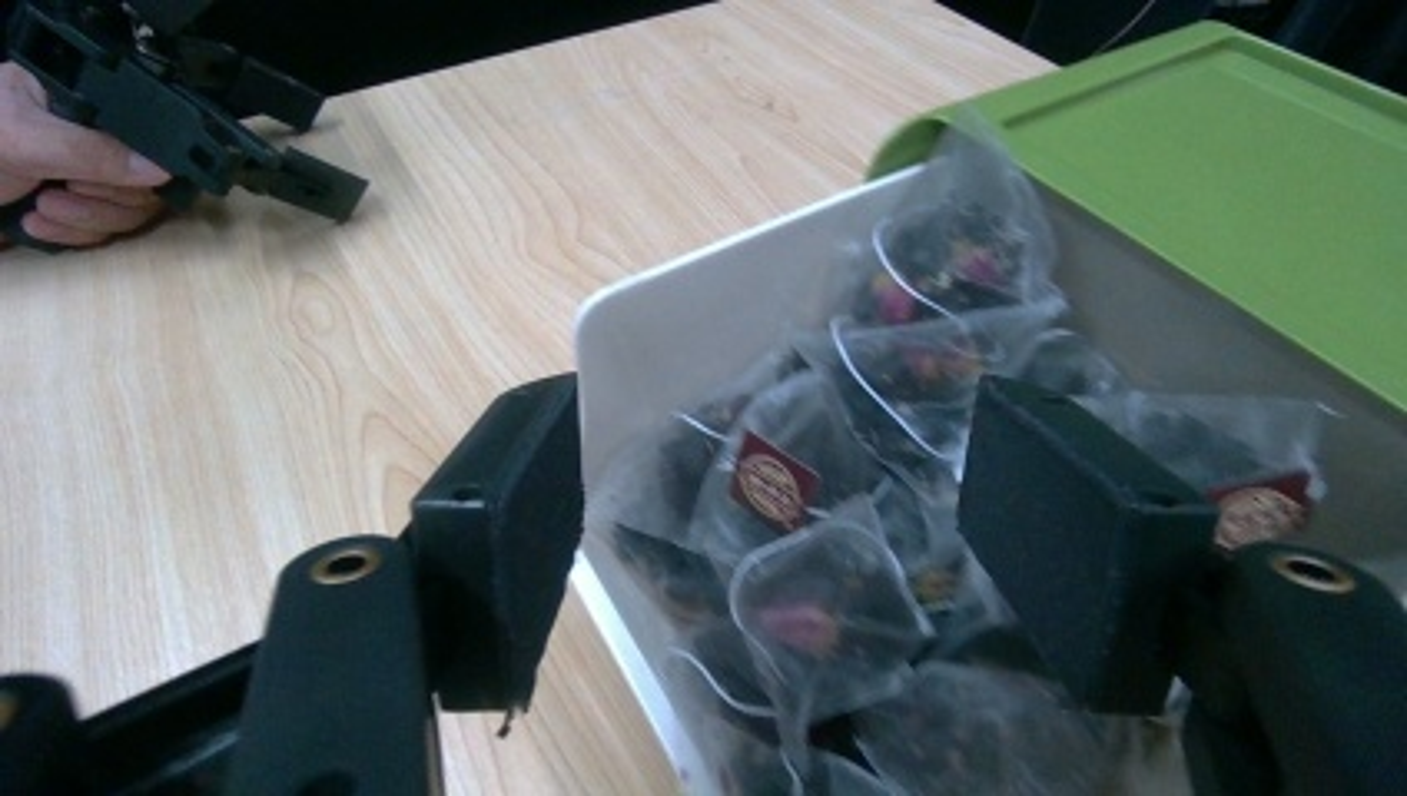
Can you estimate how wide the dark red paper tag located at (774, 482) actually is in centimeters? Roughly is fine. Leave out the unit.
2
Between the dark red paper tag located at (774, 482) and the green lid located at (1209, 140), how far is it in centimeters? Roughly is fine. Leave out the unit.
15
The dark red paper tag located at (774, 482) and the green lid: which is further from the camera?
green lid
